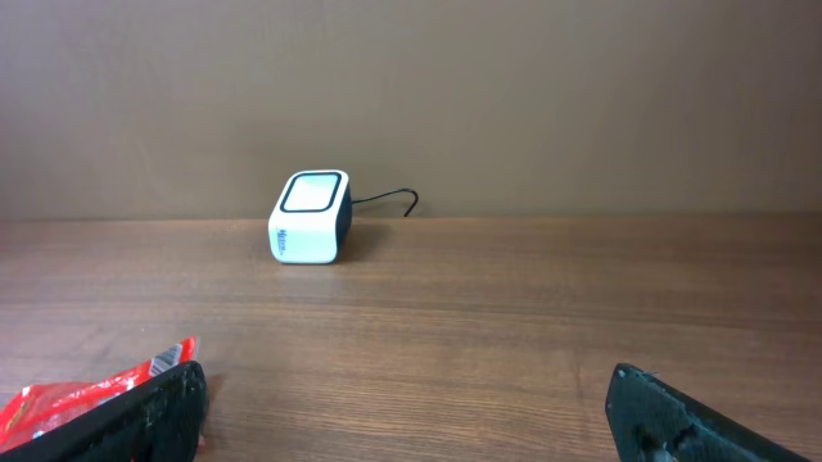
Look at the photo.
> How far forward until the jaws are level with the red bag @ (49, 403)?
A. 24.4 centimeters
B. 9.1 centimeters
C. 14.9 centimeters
C
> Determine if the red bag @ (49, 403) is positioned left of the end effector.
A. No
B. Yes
B
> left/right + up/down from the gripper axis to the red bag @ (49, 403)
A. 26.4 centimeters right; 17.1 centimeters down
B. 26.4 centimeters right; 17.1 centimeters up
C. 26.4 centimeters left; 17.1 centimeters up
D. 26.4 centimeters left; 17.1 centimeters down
D
